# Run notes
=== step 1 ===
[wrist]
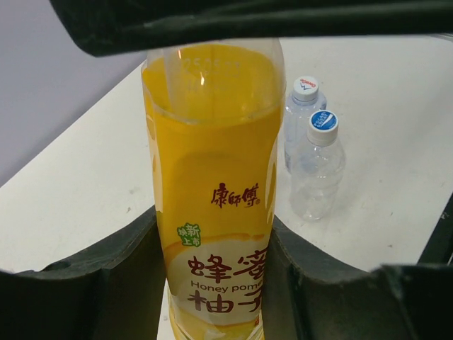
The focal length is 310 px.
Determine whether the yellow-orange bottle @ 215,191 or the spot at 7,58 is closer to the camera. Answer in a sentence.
Depth-wise, of the yellow-orange bottle @ 215,191 and the spot at 7,58, the nearer is the yellow-orange bottle @ 215,191.
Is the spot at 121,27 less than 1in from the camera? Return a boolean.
false
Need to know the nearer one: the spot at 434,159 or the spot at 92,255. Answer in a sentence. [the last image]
In the comparison between the spot at 434,159 and the spot at 92,255, the closer to the camera is the spot at 92,255.
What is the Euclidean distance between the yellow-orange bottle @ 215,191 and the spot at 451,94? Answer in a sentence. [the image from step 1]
Between the yellow-orange bottle @ 215,191 and the spot at 451,94, the distance is 25.3in.
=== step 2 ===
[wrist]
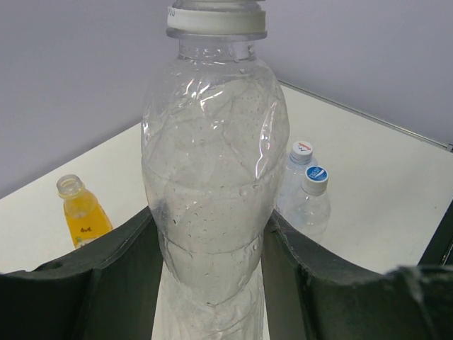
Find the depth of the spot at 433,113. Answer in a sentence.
The range from the camera to the spot at 433,113 is 30.1in.
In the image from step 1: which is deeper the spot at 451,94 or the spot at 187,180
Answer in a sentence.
Of the spot at 451,94 and the spot at 187,180, the more remote from the camera is the spot at 451,94.
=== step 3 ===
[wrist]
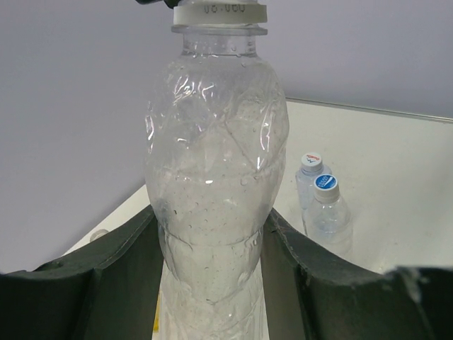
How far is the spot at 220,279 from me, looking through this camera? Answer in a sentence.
The camera sees the spot at 220,279 at a depth of 4.6in.
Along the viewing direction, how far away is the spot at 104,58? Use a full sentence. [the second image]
The distance between the camera and the spot at 104,58 comes out to 26.9in.
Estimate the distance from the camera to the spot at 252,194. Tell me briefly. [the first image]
The spot at 252,194 is at a depth of 3.5in.
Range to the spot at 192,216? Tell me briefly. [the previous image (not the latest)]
The camera is separated from the spot at 192,216 by 3.9in.
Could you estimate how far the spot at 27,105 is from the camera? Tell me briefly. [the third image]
The scene depth at the spot at 27,105 is 23.5in.
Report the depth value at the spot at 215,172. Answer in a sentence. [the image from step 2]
Looking through the camera, the spot at 215,172 is about 3.7in away.
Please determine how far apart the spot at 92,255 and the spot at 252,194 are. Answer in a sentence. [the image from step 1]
The estimated distance from the spot at 252,194 to the spot at 92,255 is 1.9in.
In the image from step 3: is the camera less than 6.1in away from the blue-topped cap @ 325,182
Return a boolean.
false
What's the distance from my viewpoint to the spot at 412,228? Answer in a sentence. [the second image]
The distance from the camera to the spot at 412,228 is 22.4in.
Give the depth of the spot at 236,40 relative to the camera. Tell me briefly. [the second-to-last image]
The spot at 236,40 sits 3.5in from the camera.
